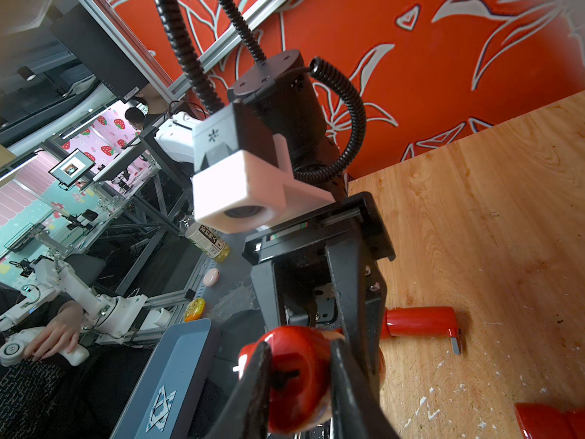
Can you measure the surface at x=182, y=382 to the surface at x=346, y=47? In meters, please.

0.772 meters.

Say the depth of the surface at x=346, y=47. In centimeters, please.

51.5 centimeters.

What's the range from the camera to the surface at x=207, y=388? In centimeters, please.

51.7 centimeters.

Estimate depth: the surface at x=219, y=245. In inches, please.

31.5 inches.

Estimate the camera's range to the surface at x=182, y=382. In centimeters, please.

56.2 centimeters.

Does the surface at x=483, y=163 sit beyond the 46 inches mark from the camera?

Nope.

